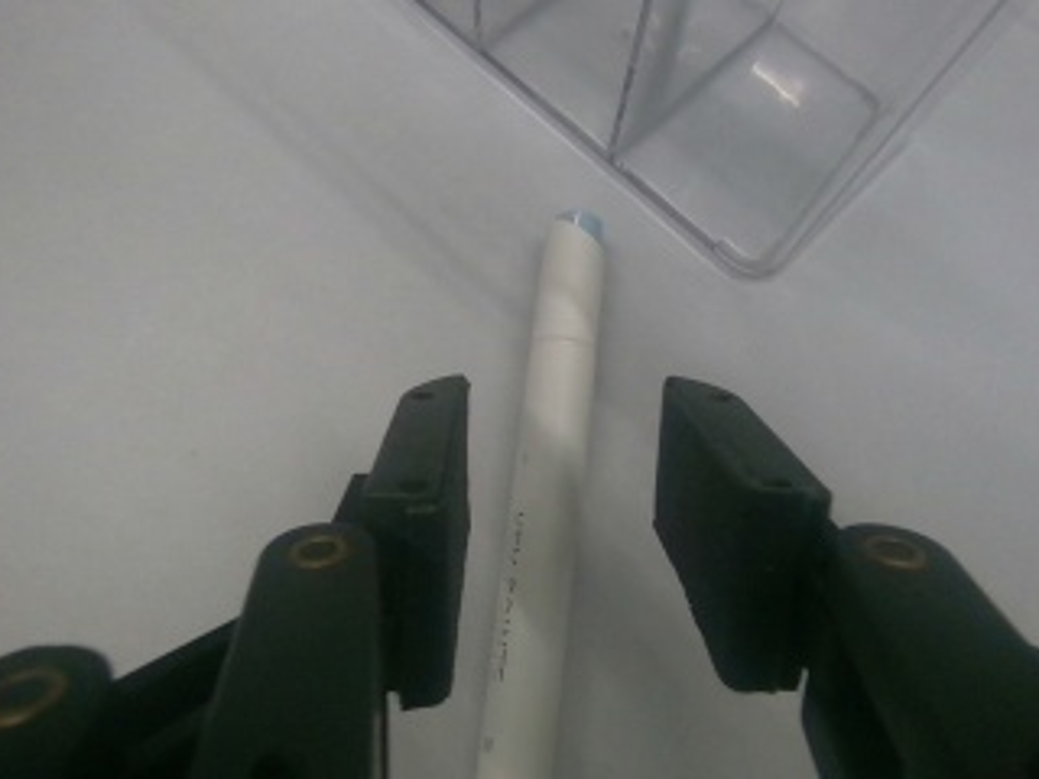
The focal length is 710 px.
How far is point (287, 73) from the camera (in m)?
0.164
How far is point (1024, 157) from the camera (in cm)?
15.9
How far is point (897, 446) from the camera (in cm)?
13.8
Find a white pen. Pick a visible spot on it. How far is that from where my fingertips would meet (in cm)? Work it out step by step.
Where the fingertips would meet: pixel (546, 430), depth ≈ 11.2 cm
White pen: pixel (550, 488), depth ≈ 12.4 cm
Forward = object depth - fingertip depth = 12.4 - 11.2 = 1.2 cm
Right of the fingertips ≈ 0.2 cm
Down from the fingertips ≈ 1.1 cm
Distance = √(forward² + right² + down²) = √(1.2² + 0.2² + 1.1²) = 1.6 cm
